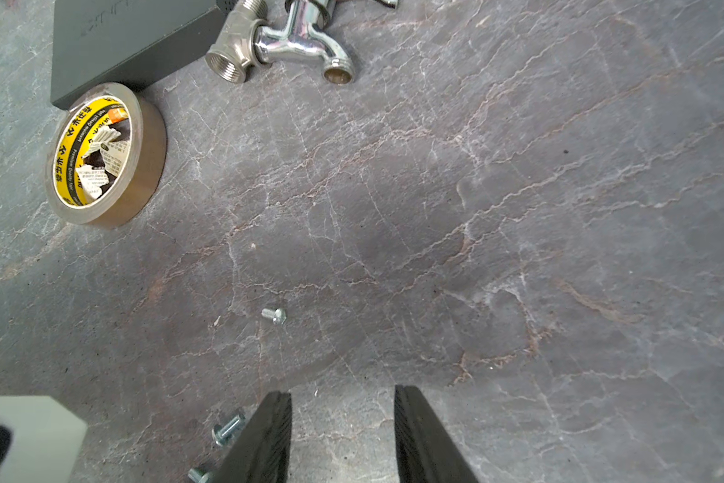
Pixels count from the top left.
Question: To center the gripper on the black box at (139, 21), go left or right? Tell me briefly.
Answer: From what I can see, left.

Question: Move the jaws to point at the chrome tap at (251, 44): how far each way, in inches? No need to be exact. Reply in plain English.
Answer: 2 in left and 4 in up in the end effector's frame.

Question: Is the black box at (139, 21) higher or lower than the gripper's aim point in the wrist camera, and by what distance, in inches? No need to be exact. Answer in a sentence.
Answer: Jog 5 in up.

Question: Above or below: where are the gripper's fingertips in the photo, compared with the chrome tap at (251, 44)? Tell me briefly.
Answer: The gripper's fingertips appear below the chrome tap at (251, 44) in the photo.

